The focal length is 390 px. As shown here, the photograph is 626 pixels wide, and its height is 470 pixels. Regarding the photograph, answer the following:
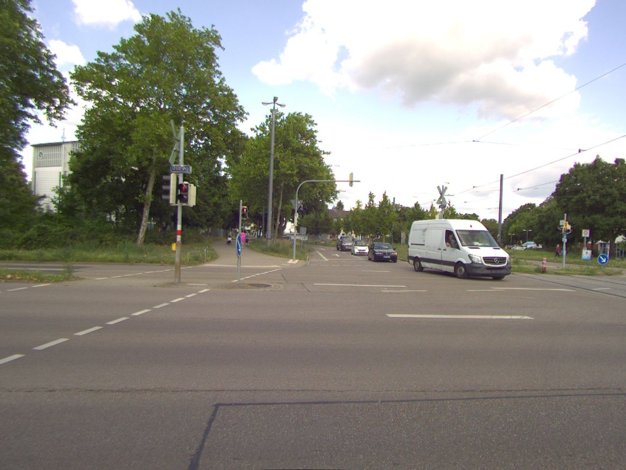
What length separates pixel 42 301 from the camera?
291 inches

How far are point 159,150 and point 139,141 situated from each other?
2.08m

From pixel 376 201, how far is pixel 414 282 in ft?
107

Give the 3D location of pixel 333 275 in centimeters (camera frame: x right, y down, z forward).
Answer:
(74, 144, 1407)

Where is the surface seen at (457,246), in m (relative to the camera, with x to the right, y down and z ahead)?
(6.11, 0.48, 16.44)

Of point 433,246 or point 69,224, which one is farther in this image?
point 69,224

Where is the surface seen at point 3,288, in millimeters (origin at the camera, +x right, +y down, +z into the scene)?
(-6946, 1155, 8457)

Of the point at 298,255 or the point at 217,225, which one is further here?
the point at 217,225

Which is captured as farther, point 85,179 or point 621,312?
point 85,179

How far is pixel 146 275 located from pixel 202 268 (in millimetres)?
3351

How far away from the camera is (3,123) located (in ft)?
79.9

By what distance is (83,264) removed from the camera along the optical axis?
16.2m

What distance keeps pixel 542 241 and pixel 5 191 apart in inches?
3277

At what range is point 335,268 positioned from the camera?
18664 mm

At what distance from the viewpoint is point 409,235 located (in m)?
20.6

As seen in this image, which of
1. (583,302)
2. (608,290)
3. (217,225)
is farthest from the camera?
(217,225)

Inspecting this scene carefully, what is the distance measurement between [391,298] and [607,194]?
158ft

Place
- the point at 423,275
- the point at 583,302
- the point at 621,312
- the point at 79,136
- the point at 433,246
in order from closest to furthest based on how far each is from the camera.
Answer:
the point at 621,312
the point at 583,302
the point at 423,275
the point at 433,246
the point at 79,136

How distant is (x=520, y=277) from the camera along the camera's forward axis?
16396mm

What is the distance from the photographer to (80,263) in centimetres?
1686

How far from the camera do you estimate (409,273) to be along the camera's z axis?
53.8 feet

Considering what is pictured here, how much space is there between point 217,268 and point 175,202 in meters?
5.82

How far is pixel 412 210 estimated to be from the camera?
59.9 metres
